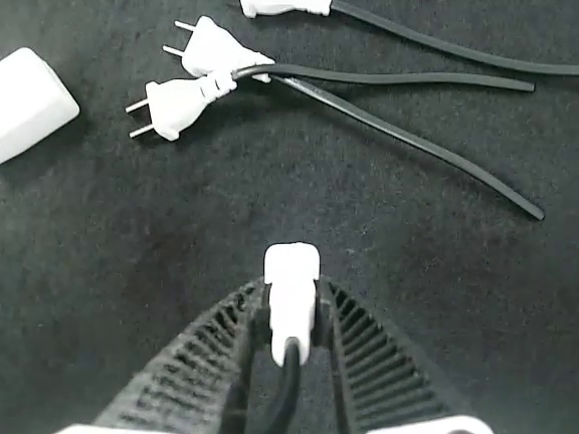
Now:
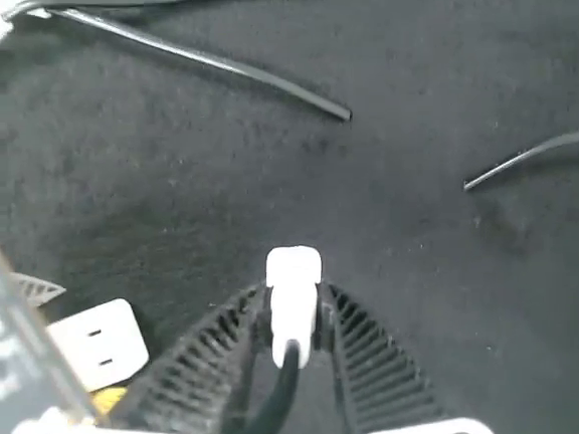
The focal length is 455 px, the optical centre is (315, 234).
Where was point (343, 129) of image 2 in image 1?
[535, 229]
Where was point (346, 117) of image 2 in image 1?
[539, 217]
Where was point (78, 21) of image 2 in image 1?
[290, 87]
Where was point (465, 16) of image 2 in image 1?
out of view
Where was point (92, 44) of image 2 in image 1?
[299, 110]
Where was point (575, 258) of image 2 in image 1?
out of view
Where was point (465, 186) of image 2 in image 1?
out of view
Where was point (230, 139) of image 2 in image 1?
[416, 218]
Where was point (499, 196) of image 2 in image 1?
out of view
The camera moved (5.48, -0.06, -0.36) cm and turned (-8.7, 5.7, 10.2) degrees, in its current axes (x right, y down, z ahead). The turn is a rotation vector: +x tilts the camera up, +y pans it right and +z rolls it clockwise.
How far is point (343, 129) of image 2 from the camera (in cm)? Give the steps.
In image 1: (535, 229)
Lens distortion: small
Without the rotation = (535, 229) rotated by (8.7, -5.7, -10.2) degrees = (475, 127)
Shift in x = 475 − 343 = 132 px
Pixels from centre = 475 − 315 = 160 px
Depth = (focal length × move right − pixels from centre × move ahead) ÷ shift = (455 × 5.48 − 160 × (-0.36)) ÷ 132 = (2493.4 − (-57.6)) ÷ 132 = 2551 ÷ 132 = 19.3 cm
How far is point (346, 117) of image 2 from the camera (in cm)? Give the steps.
In image 1: (539, 217)
Lens distortion: small
Without the rotation = (539, 217) rotated by (8.7, -5.7, -10.2) degrees = (477, 114)
Shift in x = 477 − 346 = 131 px
Pixels from centre = 477 − 315 = 162 px
Depth = (focal length × move right − pixels from centre × move ahead) ÷ shift = (455 × 5.48 − 162 × (-0.36)) ÷ 131 = (2493.4 − (-58.32)) ÷ 131 = 2551.72 ÷ 131 = 19.5 cm
